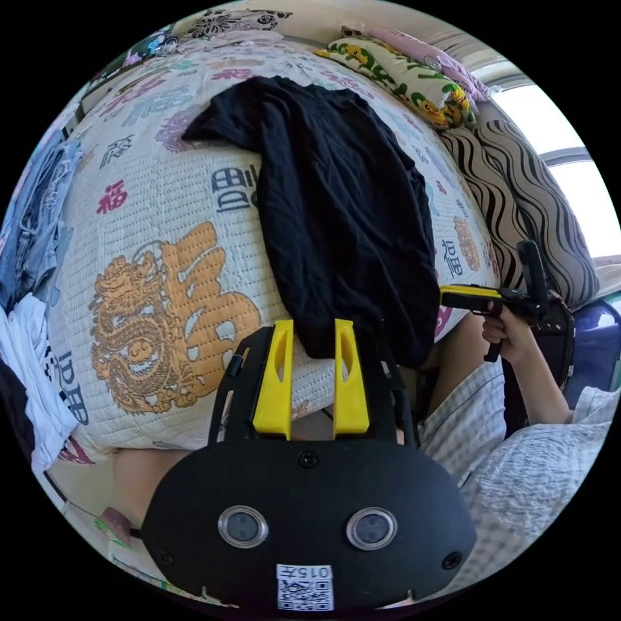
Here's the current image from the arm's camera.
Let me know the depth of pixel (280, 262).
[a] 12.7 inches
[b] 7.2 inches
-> b
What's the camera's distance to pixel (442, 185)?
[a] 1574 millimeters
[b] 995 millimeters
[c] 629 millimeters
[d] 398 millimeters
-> d
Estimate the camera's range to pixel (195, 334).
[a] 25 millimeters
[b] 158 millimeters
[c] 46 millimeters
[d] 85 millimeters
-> b
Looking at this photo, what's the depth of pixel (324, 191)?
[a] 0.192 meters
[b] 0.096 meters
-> a
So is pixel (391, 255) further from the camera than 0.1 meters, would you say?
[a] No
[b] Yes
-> b
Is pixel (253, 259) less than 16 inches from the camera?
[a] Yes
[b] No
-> a
